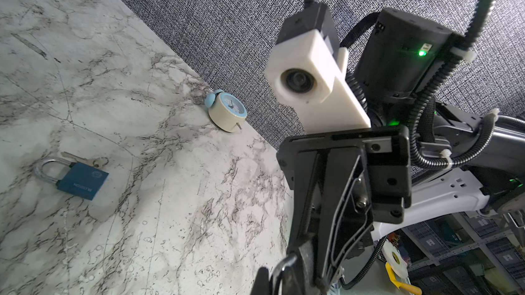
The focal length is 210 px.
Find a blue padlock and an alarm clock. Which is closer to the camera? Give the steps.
Blue padlock: pixel (82, 180), depth ~ 24.8 cm
Alarm clock: pixel (230, 110), depth ~ 48.4 cm
Depths: 24.8 < 48.4
Closer to the camera: blue padlock
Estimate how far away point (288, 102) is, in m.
0.132
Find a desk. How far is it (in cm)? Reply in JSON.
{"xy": [164, 233], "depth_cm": 29.0}
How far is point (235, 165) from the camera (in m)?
0.474
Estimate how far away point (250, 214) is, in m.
0.423
